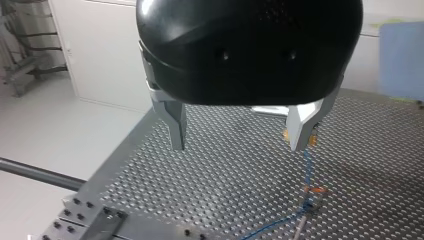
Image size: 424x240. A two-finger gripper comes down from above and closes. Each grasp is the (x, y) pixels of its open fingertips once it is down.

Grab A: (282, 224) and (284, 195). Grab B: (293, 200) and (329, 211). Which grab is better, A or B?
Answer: B

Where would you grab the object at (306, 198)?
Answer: [[291, 197], [332, 206]]

